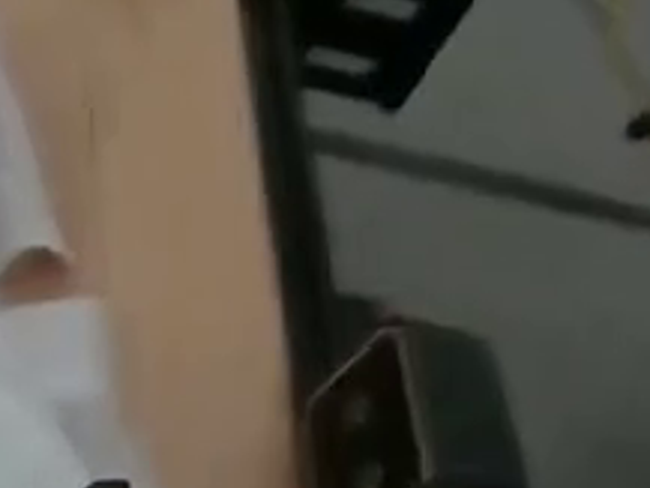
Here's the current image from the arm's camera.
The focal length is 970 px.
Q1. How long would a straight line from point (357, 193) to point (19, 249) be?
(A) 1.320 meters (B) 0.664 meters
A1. (A) 1.320 meters

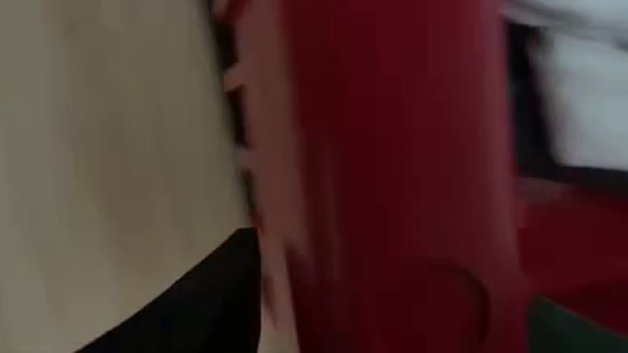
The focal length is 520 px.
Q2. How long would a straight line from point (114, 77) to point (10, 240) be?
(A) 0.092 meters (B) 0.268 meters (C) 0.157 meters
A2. (A) 0.092 meters

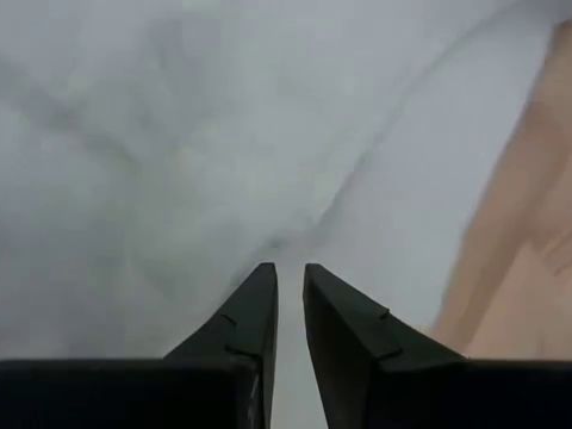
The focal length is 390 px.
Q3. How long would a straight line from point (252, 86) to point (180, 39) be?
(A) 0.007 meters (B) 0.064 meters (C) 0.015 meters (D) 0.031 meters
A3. (D) 0.031 meters

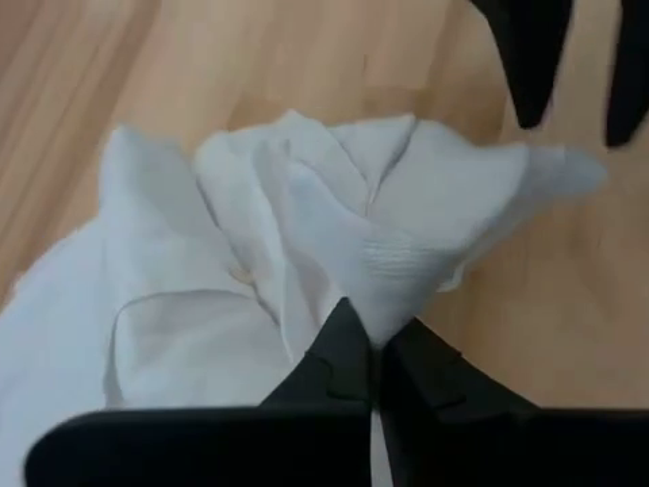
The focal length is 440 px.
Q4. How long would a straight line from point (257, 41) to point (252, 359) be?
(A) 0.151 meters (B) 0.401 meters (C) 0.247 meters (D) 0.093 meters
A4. (C) 0.247 meters

